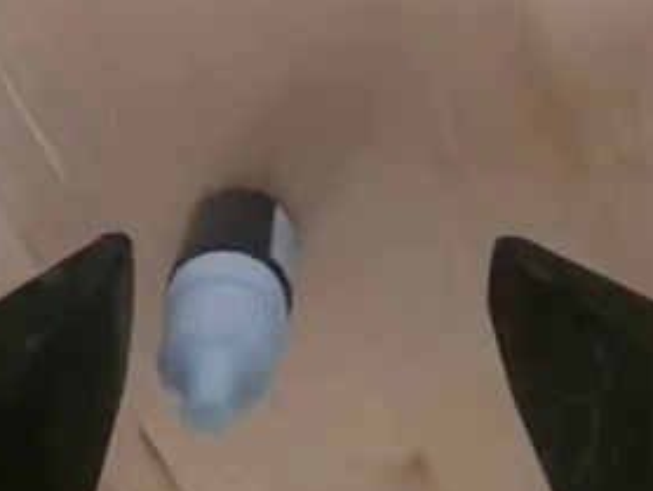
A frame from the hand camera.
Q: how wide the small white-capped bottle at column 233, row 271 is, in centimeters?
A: Probably around 1.6 cm.
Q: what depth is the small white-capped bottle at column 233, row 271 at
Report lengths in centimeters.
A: Depth: 10.0 cm.
